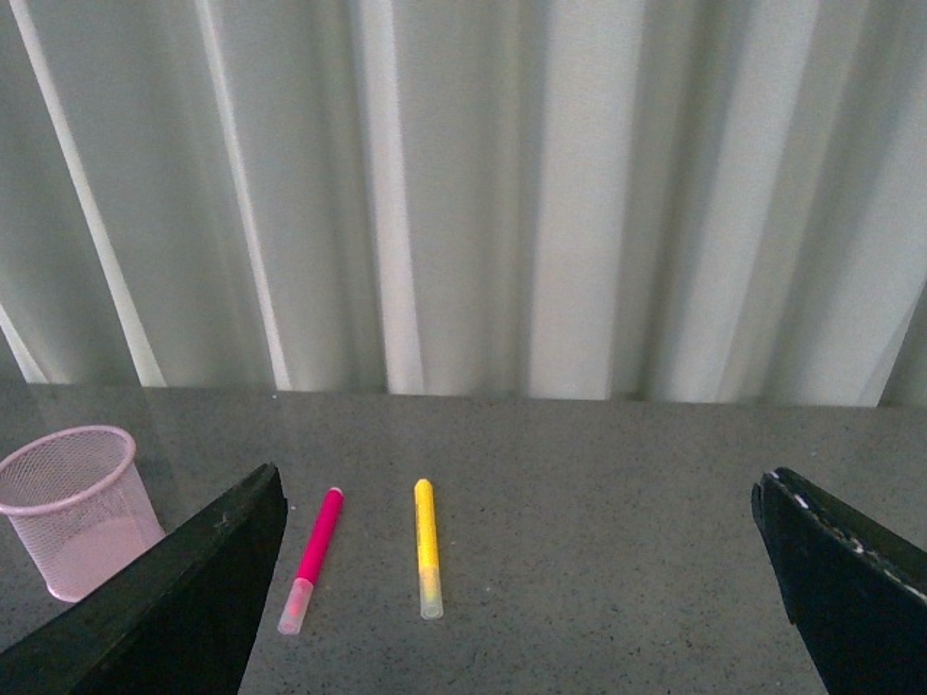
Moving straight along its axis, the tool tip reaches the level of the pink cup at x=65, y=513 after 196 mm.
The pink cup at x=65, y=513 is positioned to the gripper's left.
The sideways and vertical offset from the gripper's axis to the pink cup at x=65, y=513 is 270 mm to the left and 209 mm down.
